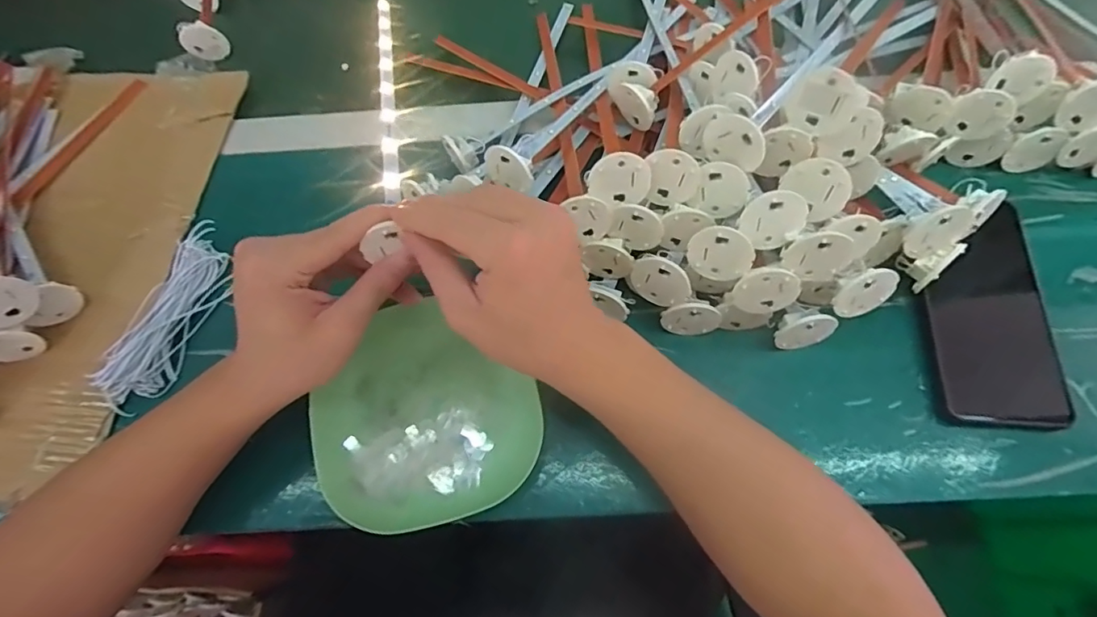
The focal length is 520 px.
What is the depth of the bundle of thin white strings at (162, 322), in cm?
38.3
